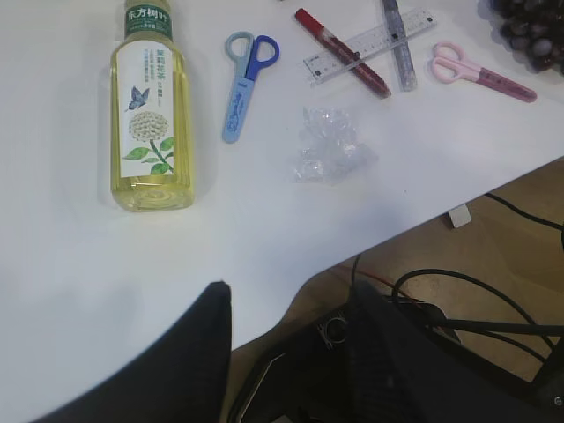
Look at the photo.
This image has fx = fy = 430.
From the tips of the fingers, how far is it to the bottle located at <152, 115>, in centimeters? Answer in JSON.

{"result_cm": 25}

